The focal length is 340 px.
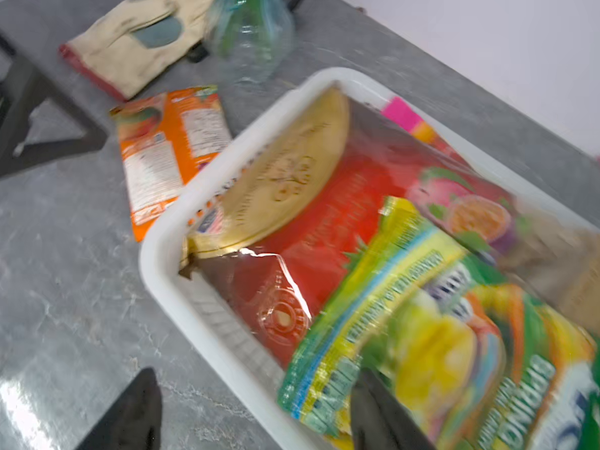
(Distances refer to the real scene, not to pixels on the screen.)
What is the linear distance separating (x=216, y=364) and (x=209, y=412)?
10.7 cm

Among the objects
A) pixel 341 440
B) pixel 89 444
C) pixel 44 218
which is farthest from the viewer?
pixel 44 218

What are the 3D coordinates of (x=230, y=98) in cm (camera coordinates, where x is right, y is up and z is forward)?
(-9.2, 15.6, 42.5)

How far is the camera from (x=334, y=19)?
51.2cm

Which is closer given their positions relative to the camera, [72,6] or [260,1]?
[260,1]

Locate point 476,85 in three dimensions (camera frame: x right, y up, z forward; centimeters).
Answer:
(24.1, 18.4, 49.9)

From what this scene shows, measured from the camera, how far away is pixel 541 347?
0.214 metres

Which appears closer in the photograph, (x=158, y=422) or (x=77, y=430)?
(x=158, y=422)

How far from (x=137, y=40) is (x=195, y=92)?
4.93 inches

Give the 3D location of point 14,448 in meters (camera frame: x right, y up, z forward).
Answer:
(-0.232, -0.169, 0.258)

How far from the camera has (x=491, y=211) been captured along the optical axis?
0.245m

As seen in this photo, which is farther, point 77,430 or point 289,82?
point 289,82

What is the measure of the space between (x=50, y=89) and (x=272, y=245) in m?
0.155

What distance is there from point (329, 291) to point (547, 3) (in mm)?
407

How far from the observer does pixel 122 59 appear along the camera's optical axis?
40.7cm

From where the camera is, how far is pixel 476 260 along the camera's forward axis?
22.5cm

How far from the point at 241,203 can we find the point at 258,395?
0.396 feet

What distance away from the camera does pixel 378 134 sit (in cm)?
26.9

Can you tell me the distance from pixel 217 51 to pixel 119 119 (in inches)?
5.59

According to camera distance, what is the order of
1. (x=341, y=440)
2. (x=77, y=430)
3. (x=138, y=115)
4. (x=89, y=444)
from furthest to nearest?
1. (x=138, y=115)
2. (x=77, y=430)
3. (x=341, y=440)
4. (x=89, y=444)

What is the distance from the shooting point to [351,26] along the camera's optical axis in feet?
1.675

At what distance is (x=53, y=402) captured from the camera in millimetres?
273

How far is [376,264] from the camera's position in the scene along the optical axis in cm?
21.9
